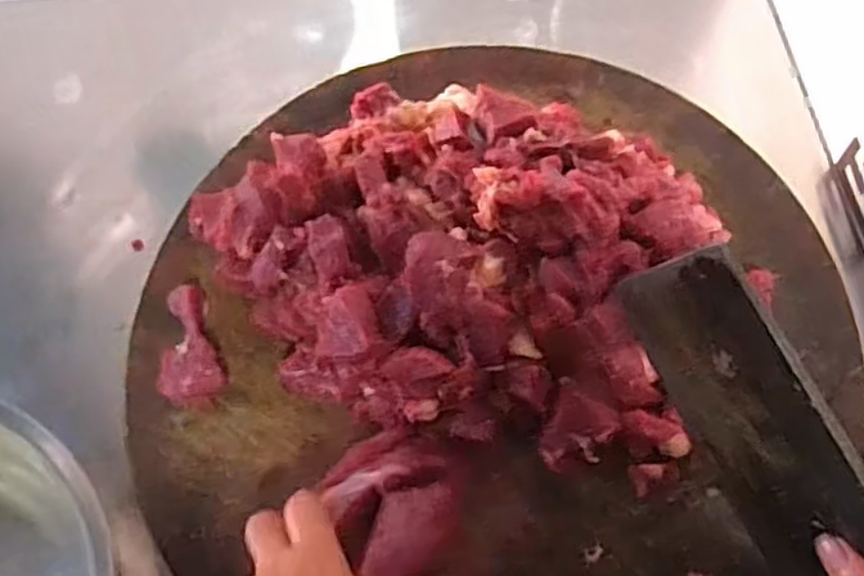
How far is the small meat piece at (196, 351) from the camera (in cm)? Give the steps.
Opposite edges: (191, 284), (191, 406)
Actual size ≈ 7.1 cm
Size in pixels = 406 − 284 = 122 px
Focal length ≈ 800 px
Distance = focal length × actual size ÷ size in pixels = 800 × 7.1 ÷ 122 = 46.6 cm
